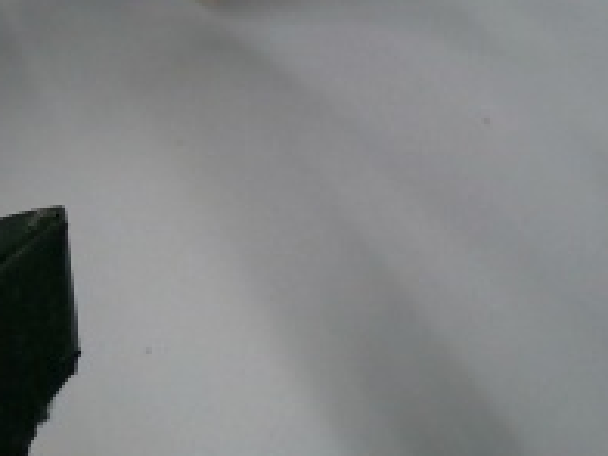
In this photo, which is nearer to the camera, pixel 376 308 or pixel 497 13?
pixel 376 308

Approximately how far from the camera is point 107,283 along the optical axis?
0.221 meters

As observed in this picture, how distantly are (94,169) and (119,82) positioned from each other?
0.127ft

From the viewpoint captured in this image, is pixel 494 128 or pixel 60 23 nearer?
pixel 494 128

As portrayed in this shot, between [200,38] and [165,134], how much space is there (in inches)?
1.75

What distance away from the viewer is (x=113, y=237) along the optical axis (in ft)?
0.750

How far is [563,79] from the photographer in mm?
212

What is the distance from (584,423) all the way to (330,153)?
0.109 meters

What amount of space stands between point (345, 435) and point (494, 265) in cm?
6.2

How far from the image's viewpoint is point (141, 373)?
0.205 meters

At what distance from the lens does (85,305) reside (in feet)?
0.721

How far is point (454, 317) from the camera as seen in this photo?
188 mm

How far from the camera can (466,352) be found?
0.601 ft

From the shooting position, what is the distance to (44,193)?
244 millimetres

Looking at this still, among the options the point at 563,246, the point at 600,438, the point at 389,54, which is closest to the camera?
the point at 600,438

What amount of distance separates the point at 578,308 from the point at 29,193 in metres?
0.187

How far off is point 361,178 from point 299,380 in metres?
0.065

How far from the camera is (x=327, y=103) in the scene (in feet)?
0.755

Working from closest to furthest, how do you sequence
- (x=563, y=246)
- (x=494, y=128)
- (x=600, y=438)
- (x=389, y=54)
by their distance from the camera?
(x=600, y=438)
(x=563, y=246)
(x=494, y=128)
(x=389, y=54)

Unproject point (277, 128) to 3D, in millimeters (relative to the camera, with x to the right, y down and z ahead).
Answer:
(-9, -34, 231)

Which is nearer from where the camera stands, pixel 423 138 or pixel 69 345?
pixel 69 345

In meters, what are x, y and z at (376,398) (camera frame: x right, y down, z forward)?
(0.020, 0.046, 0.184)

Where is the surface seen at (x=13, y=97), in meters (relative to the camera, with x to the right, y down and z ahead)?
(-0.115, -0.052, 0.269)
